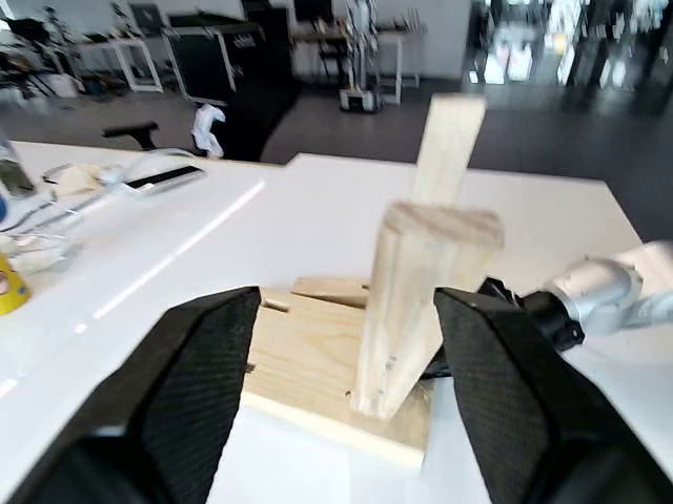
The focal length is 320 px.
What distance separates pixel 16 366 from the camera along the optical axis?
0.342 metres

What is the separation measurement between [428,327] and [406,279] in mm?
33

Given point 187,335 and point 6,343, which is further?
point 6,343

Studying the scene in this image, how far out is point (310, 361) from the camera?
30.8 cm

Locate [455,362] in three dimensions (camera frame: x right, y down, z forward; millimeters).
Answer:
(29, 23, 82)

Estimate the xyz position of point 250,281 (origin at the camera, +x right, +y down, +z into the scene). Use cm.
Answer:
(-12.9, 0.9, 44.3)

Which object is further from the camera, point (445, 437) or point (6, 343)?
point (6, 343)

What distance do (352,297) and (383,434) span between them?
0.543 ft

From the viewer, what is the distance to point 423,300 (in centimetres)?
14.9

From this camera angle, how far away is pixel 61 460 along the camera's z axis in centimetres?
4.1

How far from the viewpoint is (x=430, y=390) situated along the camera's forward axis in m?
0.284

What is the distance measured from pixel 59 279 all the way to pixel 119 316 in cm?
15.3

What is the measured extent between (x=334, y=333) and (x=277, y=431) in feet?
0.351

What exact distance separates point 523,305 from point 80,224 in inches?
28.38

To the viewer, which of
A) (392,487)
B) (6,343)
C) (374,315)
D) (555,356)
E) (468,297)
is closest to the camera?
(555,356)

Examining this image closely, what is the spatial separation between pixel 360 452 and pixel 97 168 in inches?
33.49

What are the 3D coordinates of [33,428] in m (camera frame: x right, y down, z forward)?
(-0.285, 0.141, 0.288)

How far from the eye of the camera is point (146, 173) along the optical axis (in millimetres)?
723

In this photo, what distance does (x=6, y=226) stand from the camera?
0.585 m

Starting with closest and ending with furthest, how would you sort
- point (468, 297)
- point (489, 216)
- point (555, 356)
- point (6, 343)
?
point (555, 356), point (468, 297), point (489, 216), point (6, 343)

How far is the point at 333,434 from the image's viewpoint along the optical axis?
266 millimetres

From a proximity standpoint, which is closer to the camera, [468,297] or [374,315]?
[468,297]

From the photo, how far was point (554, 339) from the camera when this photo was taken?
271mm
